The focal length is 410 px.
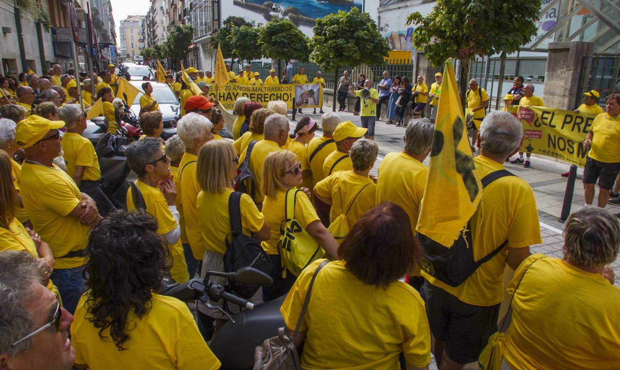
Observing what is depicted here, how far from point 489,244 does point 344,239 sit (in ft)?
3.61

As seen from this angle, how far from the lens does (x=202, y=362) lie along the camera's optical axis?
169cm

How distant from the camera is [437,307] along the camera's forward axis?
2693 millimetres

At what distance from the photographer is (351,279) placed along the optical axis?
180cm

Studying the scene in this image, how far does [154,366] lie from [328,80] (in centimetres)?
2196

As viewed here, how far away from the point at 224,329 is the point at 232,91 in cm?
1001

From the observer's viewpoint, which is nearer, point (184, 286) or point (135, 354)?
point (135, 354)

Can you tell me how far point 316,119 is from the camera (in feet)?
54.2

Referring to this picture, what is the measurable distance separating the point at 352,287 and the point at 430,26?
25.0 feet

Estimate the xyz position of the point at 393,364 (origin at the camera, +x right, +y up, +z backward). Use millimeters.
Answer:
(380, -810, -1859)

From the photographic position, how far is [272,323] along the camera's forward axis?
233 centimetres

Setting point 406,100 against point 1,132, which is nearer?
point 1,132

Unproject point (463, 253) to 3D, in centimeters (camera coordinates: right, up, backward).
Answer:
(91, -40, -244)

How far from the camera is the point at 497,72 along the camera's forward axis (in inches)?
693

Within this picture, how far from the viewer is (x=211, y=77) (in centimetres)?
1631

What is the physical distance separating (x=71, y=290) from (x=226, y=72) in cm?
886

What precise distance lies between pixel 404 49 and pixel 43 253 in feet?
93.8

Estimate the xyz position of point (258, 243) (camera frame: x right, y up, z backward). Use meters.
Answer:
(-0.35, -0.39, -2.78)

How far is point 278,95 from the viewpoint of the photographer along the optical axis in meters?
13.9

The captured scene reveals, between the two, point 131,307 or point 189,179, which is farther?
point 189,179

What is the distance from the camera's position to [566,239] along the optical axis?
1927 mm

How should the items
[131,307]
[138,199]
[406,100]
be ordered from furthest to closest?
1. [406,100]
2. [138,199]
3. [131,307]

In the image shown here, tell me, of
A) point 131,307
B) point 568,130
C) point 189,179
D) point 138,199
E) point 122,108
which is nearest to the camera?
point 131,307
